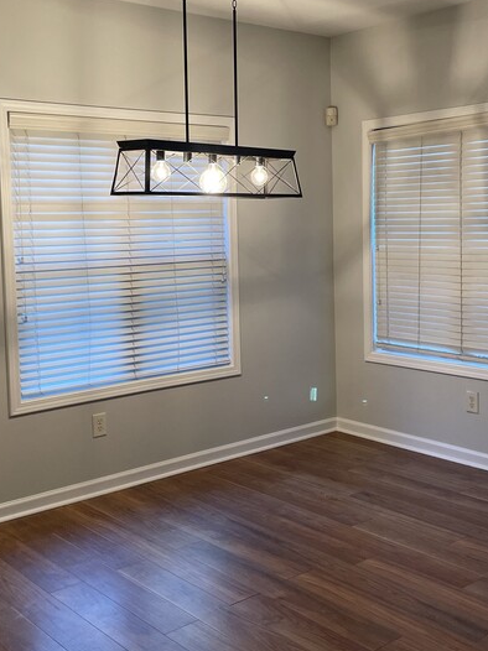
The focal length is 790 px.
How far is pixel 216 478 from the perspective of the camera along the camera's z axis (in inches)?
179

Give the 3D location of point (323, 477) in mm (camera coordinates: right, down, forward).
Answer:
(452, 853, 4523)

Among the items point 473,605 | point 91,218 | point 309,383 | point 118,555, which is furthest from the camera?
point 309,383

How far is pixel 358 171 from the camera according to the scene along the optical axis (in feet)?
16.7

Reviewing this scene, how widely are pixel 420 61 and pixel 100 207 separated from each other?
2.08 metres

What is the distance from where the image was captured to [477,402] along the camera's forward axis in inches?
179

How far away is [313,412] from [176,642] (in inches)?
105

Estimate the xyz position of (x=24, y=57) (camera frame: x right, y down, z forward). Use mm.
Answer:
(-1085, -1325, 3891)

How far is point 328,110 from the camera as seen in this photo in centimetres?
514

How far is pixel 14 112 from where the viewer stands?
3887 mm

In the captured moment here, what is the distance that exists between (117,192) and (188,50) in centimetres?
108

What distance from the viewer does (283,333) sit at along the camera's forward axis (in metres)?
5.10

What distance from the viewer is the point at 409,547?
3.55 metres

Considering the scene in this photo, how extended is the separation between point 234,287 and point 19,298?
1352mm

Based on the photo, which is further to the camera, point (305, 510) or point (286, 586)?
point (305, 510)

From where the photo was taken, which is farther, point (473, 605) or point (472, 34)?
point (472, 34)

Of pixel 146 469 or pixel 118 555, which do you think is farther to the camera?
pixel 146 469

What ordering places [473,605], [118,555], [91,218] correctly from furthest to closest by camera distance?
[91,218]
[118,555]
[473,605]

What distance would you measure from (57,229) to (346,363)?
2201mm

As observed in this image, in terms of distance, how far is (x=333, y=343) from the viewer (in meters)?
5.39

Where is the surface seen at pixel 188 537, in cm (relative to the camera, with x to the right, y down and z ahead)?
(-25, 98, 373)

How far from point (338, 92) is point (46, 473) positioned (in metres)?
2.98

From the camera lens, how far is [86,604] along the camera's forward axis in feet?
10.3
